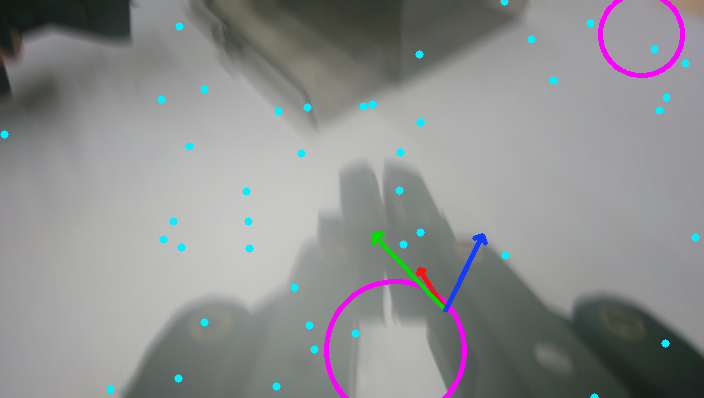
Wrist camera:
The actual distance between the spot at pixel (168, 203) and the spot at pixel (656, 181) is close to 10.5 in.
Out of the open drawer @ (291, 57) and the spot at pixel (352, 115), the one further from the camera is the open drawer @ (291, 57).
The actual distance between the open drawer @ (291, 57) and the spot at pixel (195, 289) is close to 7.6 in.
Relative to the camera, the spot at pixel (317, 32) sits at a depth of 11.9 in.
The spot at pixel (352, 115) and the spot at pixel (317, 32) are 4.3 in apart.
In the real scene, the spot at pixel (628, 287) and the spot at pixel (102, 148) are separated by 12.2 in, point to point.
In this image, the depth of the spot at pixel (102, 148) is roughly 9.5 in.
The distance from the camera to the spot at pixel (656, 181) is 7.4 in.
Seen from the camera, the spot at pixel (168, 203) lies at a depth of 8.2 in.
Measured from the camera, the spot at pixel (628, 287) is 6.2 in away.
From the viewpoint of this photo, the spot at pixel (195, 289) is 6.9 in away.
